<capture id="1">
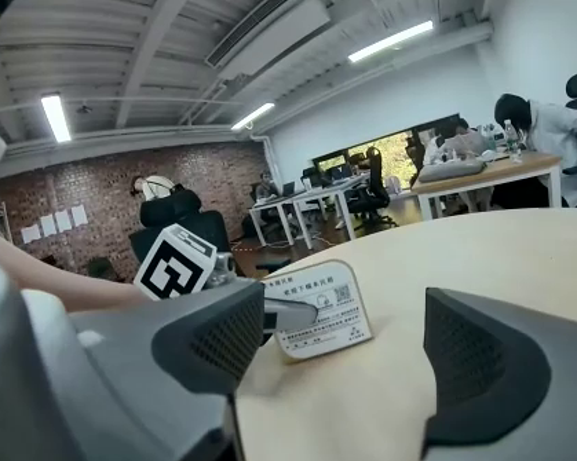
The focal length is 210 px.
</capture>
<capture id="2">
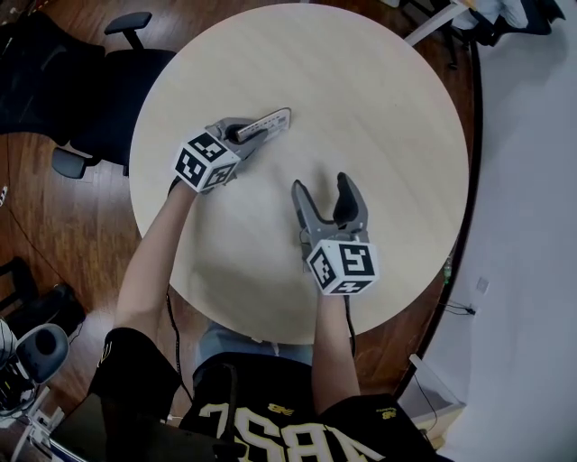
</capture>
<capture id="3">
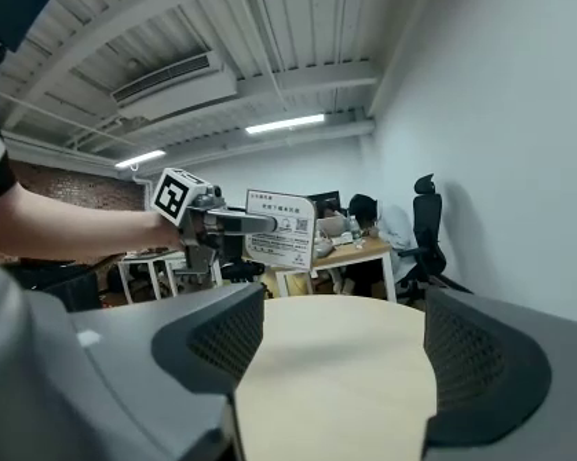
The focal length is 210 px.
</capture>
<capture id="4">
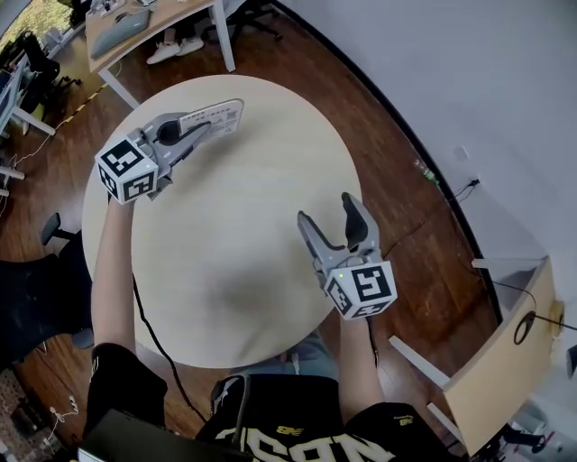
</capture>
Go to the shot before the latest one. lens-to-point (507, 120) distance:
0.6 metres
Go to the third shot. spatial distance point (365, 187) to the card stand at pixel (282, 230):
3.9 metres
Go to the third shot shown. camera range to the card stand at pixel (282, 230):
0.3 metres
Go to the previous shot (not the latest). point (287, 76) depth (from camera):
2.2 metres
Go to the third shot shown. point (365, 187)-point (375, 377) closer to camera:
point (375, 377)
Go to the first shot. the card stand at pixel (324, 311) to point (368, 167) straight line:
3.5 metres
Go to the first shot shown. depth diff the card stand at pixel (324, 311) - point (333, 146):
-3.9 metres
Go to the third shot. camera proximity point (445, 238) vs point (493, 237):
point (493, 237)
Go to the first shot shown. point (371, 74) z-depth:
2.6 metres
